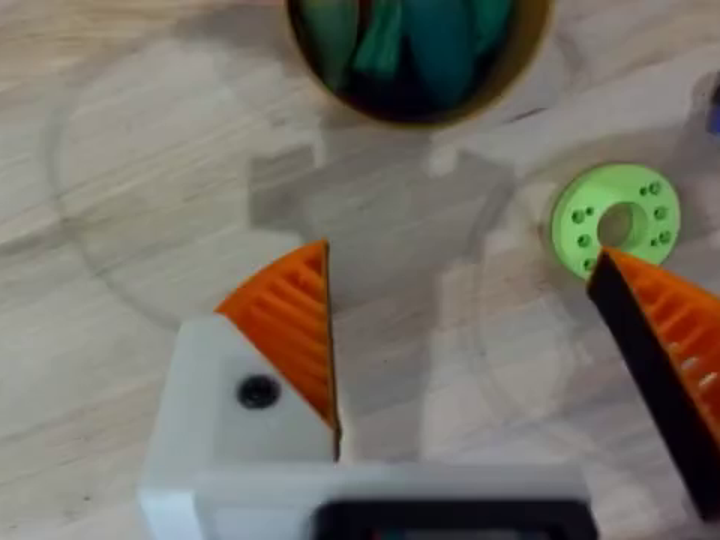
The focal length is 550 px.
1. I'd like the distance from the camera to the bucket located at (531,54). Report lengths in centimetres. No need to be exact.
31cm.
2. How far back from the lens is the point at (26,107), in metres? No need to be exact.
0.37m.
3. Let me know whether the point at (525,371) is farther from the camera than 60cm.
Nope.
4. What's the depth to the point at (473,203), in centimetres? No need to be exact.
42cm.
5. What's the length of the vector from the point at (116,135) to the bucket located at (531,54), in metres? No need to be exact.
0.28m.
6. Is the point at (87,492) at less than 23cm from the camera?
Nope.
